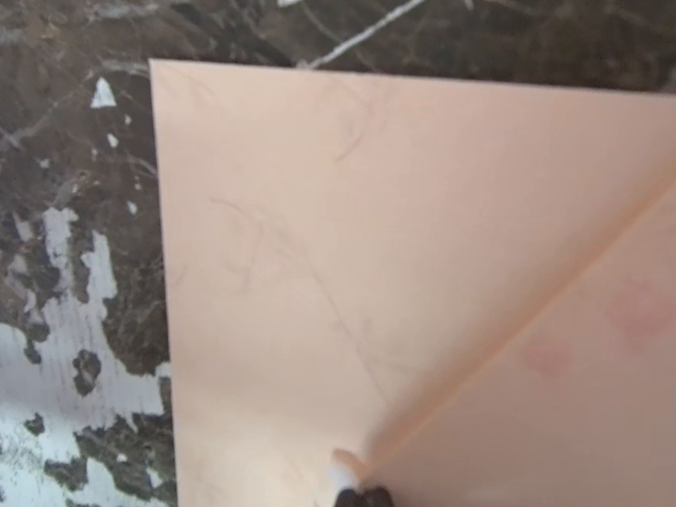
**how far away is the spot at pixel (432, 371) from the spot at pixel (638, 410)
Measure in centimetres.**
About 3 centimetres.

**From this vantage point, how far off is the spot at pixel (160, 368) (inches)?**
Roughly 5 inches.

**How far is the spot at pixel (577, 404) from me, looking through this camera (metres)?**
That's 0.08 metres.

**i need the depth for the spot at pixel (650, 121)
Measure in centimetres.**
It's about 7 centimetres away.

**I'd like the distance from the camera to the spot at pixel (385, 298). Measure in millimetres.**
About 94 millimetres.

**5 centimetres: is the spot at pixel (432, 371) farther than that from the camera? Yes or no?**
Yes

